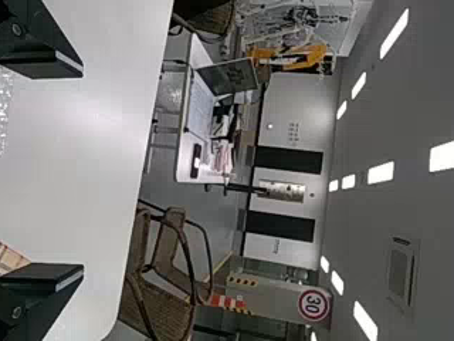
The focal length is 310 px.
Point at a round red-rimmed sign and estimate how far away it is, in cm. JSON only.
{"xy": [312, 304], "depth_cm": 444.9}
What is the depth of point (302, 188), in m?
9.592
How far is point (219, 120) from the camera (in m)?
1.544
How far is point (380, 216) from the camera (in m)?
4.752
